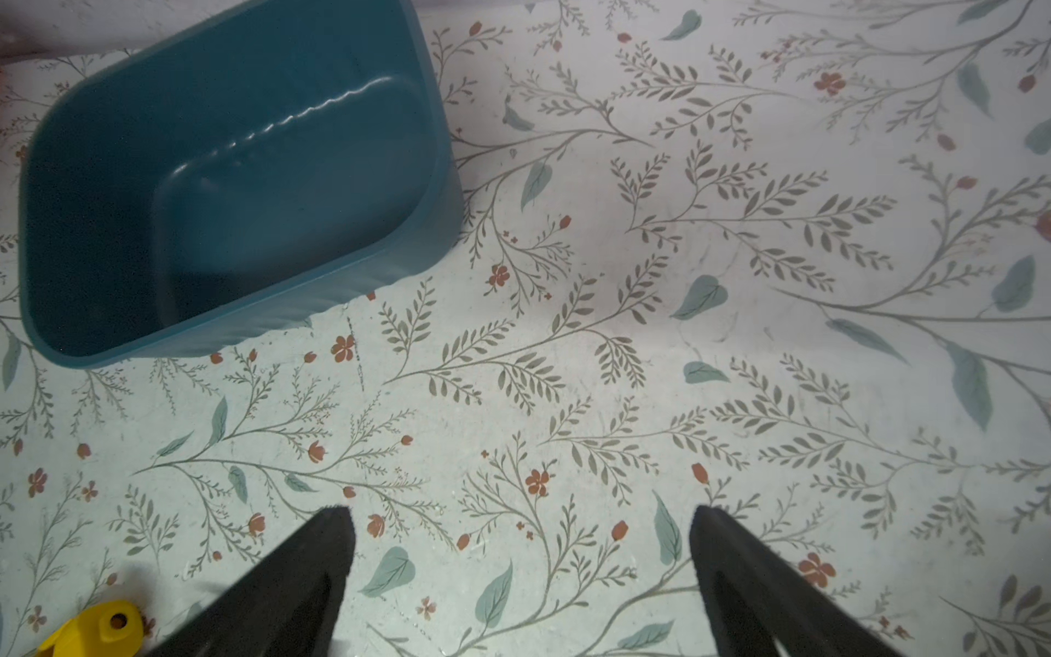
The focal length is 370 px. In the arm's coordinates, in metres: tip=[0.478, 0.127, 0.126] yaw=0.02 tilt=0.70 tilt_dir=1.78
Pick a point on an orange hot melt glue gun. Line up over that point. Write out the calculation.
Orange hot melt glue gun: pixel (104, 633)
Spot straight below the gripper: (555, 467)
Error right in the picture: about -0.254 m
Error up in the picture: about -0.088 m
Picture right, in the arm's axes = (cos(yaw), sin(yaw)) = (cos(0.02), sin(0.02)) = (1.000, 0.020)
Picture up, in the arm's axes = (-sin(yaw), cos(yaw)) = (-0.020, 1.000)
Move = error right * picture right + error up * picture up = -0.254 * (1.000, 0.020) + (-0.088) * (-0.020, 1.000) = (-0.252, -0.093) m
Target = tip + move = (0.478, 0.127) + (-0.252, -0.093) = (0.226, 0.034) m
Length of the move = sqrt((-0.252)^2 + (-0.093)^2) = 0.269 m
Lined up already (within 0.02 m)? 0.269 >= 0.02, so no
